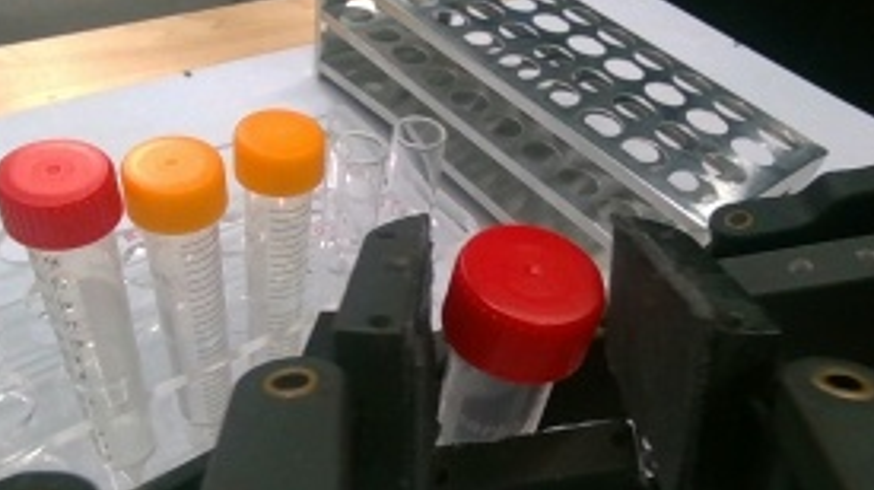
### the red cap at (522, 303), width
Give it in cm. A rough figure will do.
Close to 2cm.

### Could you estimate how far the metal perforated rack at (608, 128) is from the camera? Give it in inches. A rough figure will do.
That's 11in.

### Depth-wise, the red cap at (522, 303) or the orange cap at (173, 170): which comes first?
Looks like the red cap.

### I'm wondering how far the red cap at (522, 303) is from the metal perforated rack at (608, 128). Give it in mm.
roughly 193mm

